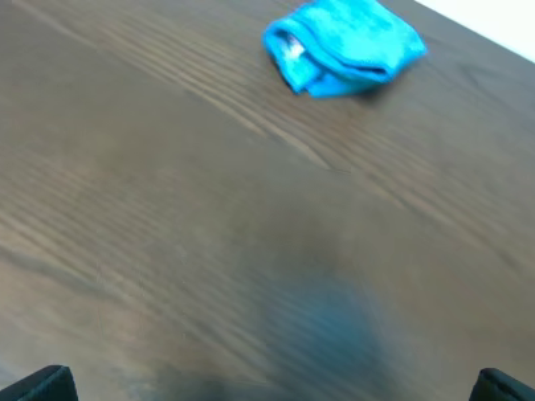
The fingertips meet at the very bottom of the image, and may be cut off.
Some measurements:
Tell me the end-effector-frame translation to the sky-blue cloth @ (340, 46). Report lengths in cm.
6.2 centimetres to the right / 5.8 centimetres up / 33.9 centimetres forward
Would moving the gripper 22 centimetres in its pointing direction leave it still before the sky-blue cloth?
yes
